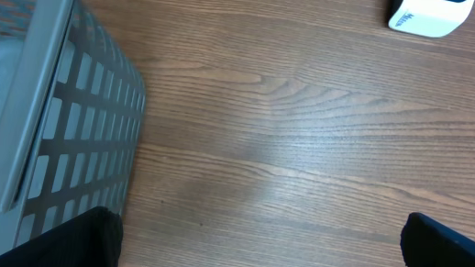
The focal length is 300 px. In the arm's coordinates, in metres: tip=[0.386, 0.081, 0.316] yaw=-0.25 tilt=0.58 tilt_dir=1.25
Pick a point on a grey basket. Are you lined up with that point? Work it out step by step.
Grey basket: pixel (79, 94)
Going straight down, the gripper lands at: (247, 171)
Offset right in the image ≈ -0.120 m
Offset up in the image ≈ 0.062 m
Image right, in the arm's axes = (cos(yaw), sin(yaw)) = (cos(-0.25), sin(-0.25)) = (0.969, -0.247)
Image up, in the arm's axes = (-sin(yaw), cos(yaw)) = (0.247, 0.969)
Move = offset right × image right + offset up × image up = -0.120 × (0.969, -0.247) + 0.062 × (0.247, 0.969) = (-0.101, 0.090) m
Target = tip + move = (0.386, 0.081) + (-0.101, 0.090) = (0.285, 0.171) m
Distance to move = √((-0.101)² + 0.090²) = 0.135 m
Lined up (within 0.02 m)? 0.135 ≥ 0.02, so no
